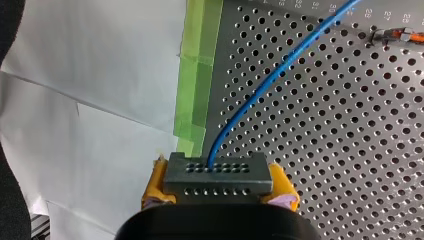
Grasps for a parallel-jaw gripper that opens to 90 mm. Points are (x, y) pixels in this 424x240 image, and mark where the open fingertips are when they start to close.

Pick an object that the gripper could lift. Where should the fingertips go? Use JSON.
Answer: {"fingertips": [[287, 34], [314, 61]]}

